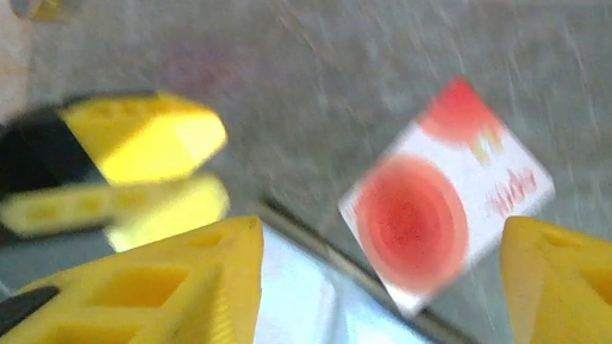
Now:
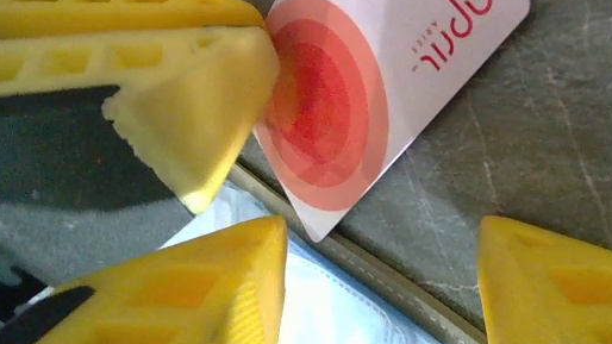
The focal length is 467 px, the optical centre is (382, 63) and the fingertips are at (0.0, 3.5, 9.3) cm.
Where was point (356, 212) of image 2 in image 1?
[440, 300]
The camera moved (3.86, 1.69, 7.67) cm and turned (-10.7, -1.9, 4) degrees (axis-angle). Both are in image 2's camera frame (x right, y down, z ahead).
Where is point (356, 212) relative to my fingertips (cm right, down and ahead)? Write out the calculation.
In image 1: (440, 300)
Lens distortion: small
With the camera's turn undone = (440, 300) rotated by (10.7, 1.9, -4) degrees = (464, 195)
Parallax in x = 464 - 356 = 108 px
Pixels from centre = 464 - 382 = 82 px
Depth = (focal length · move right - pixels from centre · move ahead) / parallax = (467 · 3.86 - 82 · 7.67) / 108 = (1802.62 - 628.94) / 108 = 1173.68 / 108 = 10.9 cm
Right of the camera = (x - centre x) · depth / focal length = (356 - 382) · 10.9 / 467 = -0.6 cm
Down from the camera = (y - centre y) · depth / focal length = (212 - 63) · 10.9 / 467 = 3.5 cm
Offset = (right, down, depth) - fingertips = (-0.6, 3.5, 10.9) - (0.0, 3.5, 9.3) = (-0.6, 0.0, 1.6) cm
Between the fingers? maybe
